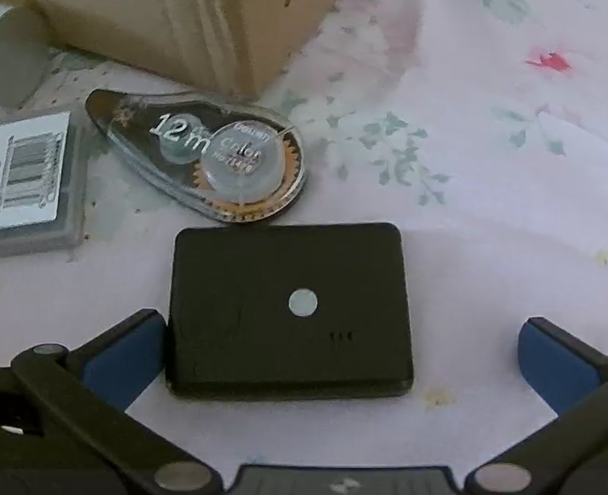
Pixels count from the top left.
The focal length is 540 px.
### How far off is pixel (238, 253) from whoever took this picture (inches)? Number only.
6.1

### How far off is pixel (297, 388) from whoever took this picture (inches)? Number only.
5.5

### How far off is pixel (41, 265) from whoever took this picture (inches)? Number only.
6.5

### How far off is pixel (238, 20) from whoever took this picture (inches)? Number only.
5.7

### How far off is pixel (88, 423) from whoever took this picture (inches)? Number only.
2.8

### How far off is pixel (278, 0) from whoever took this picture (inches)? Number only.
6.3

